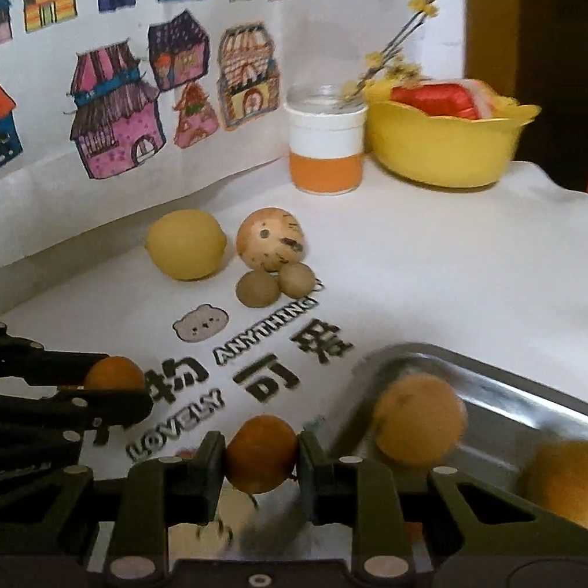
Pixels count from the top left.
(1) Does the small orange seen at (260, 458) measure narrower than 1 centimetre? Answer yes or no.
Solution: No.
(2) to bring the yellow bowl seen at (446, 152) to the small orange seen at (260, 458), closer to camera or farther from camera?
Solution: Closer.
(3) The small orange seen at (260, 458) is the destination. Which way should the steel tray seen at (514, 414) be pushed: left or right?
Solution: Left.
